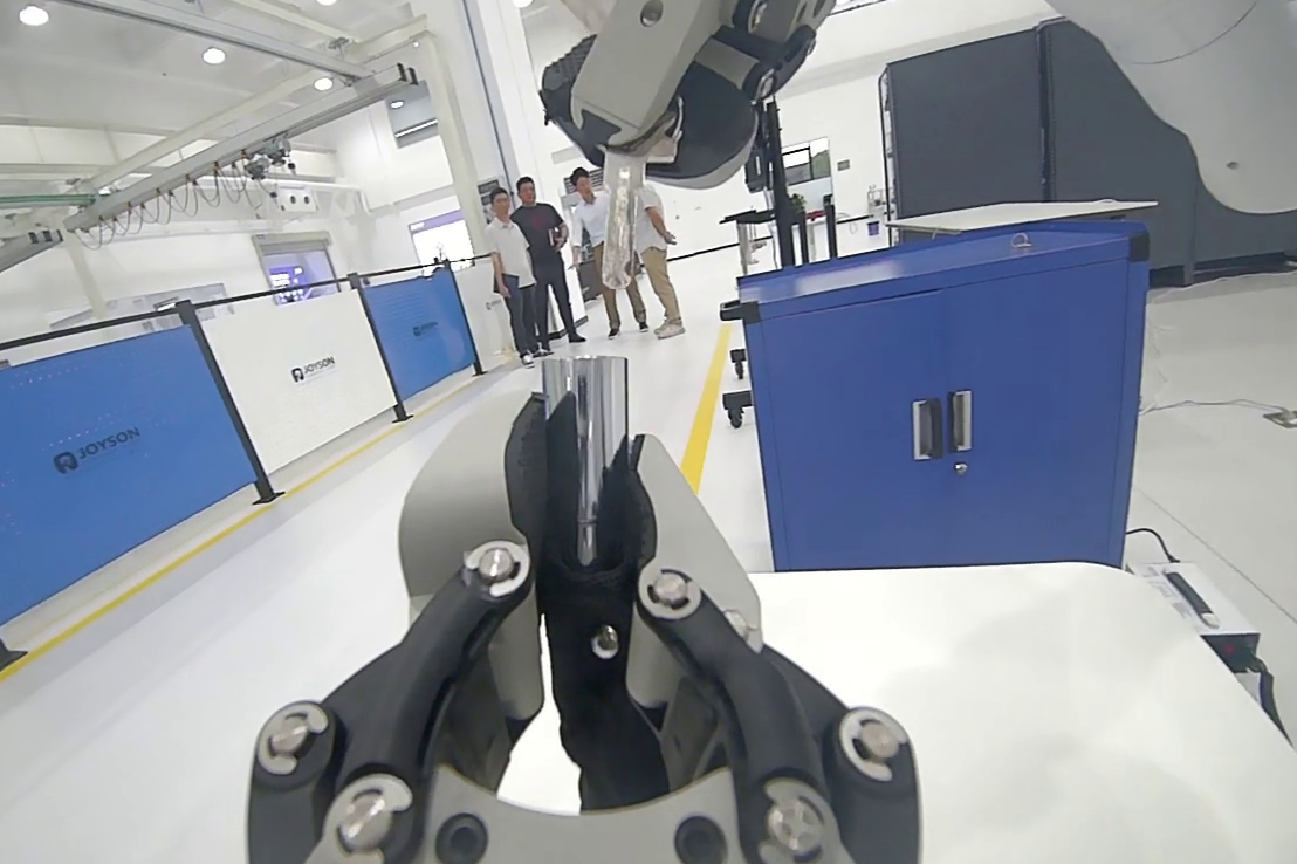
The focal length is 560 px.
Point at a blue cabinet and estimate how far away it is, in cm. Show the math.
Location: (940, 408)
Edge pixels: (753, 399), (1137, 392)
Apparent size = √((1137 − 753)² + (399 − 392)²) = 384 px
True size ≈ 62.9 cm
Depth = focal length × true size / apparent size = 560 × 62.9 / 384 = 91.7 cm
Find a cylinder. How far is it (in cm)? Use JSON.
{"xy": [585, 431], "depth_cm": 11.8}
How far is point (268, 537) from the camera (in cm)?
277.3
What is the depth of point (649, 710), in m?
0.093
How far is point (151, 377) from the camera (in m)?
2.751
